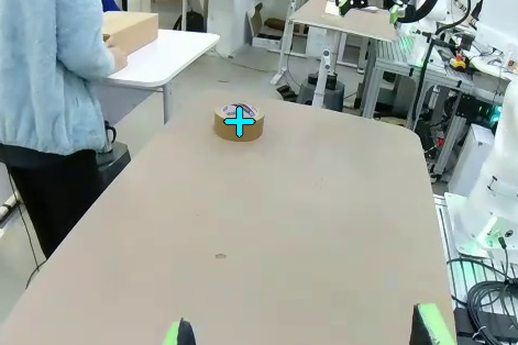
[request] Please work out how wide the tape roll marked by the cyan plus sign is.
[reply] 4.2 in
